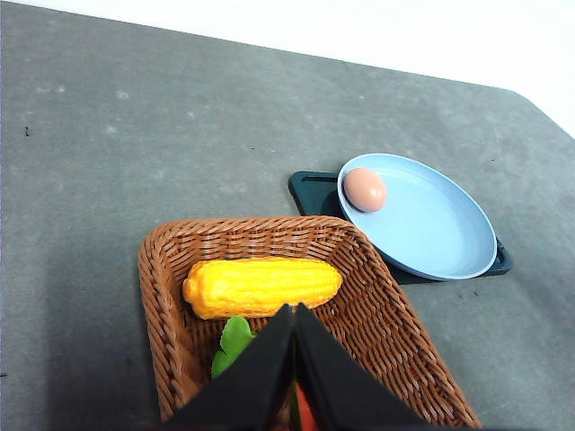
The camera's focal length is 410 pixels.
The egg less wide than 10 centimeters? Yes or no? Yes.
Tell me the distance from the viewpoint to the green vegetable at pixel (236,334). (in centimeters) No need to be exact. 26 centimeters.
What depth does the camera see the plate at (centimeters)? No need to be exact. 52 centimeters.
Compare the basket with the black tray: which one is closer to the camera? The basket.
